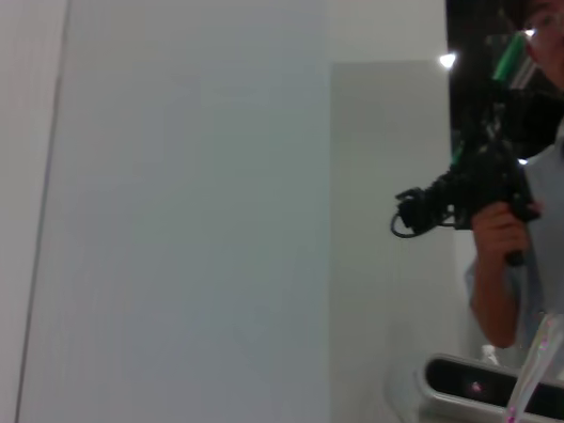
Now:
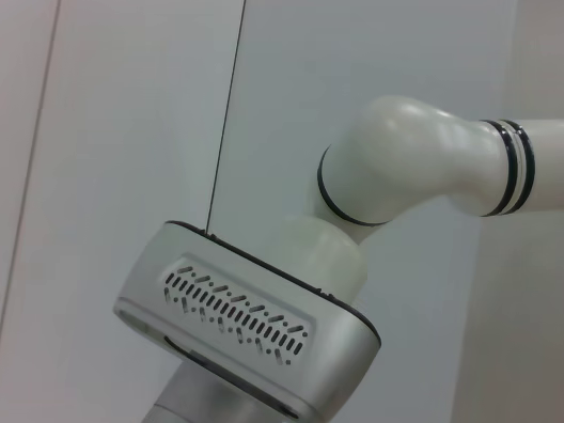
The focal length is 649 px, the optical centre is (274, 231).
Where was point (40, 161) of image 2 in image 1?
out of view
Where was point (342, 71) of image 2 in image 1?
[171, 220]
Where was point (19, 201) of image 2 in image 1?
out of view
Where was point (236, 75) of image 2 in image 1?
[50, 233]
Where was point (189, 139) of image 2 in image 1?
out of view
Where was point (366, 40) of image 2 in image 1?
[193, 187]
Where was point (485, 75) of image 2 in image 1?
[317, 215]
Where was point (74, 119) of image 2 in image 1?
out of view
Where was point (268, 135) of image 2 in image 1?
[93, 296]
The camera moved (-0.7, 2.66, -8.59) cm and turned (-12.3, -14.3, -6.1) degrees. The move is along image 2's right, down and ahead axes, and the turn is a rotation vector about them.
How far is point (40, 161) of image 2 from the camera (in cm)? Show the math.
In image 1: out of view, so can't triangulate
Estimated depth ≈ 60.3 cm
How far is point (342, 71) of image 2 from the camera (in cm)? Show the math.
In image 1: (171, 220)
Lens distortion: small
With the camera's turn undone = (171, 220) rotated by (12.3, 14.3, 6.1) degrees = (343, 76)
Parallax in y = 76 - 71 = 5 px, too small to triangulate
Estimated depth ≈ 90.9 cm
